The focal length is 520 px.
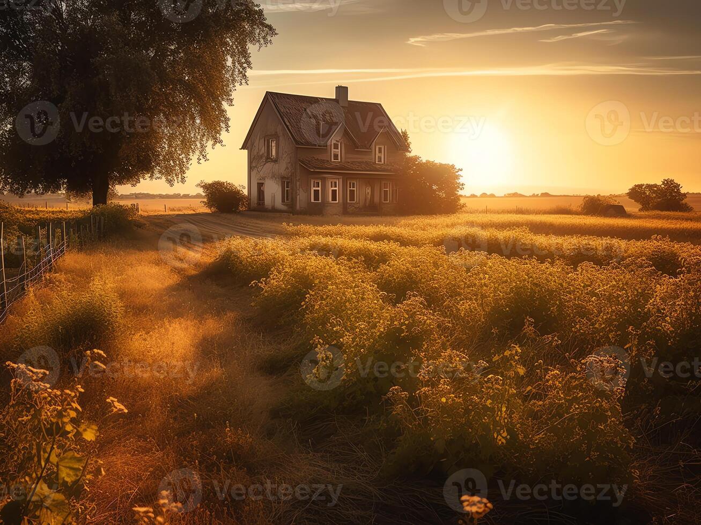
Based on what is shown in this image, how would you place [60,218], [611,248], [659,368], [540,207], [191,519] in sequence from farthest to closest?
1. [540,207]
2. [60,218]
3. [611,248]
4. [659,368]
5. [191,519]

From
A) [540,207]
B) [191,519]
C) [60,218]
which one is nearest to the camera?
[191,519]

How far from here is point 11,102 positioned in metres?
28.6

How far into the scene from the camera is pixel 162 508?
3152mm

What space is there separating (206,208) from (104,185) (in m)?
18.5

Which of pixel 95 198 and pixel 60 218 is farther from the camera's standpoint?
pixel 95 198

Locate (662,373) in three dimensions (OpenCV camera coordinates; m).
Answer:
(3.70, 1.31, 6.09)

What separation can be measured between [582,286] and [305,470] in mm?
6248

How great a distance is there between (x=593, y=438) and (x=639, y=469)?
0.99 m

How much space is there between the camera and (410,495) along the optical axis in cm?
471

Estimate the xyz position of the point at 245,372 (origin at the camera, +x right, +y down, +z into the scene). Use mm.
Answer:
(-1577, 1656, 7839)

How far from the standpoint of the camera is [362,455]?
5475 mm

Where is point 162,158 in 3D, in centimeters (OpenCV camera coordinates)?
(-1128, -624, 3146)

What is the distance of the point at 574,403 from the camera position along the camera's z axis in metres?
4.62

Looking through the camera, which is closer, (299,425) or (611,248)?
(299,425)

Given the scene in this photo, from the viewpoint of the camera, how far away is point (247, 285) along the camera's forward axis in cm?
1459

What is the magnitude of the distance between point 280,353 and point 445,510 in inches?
180

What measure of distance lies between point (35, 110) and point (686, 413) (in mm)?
30792

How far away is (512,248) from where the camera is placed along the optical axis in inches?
721

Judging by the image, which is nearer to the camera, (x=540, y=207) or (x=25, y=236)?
(x=25, y=236)

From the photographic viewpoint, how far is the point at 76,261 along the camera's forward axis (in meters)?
15.4

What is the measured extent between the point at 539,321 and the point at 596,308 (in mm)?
1162

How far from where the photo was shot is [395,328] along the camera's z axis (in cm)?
665
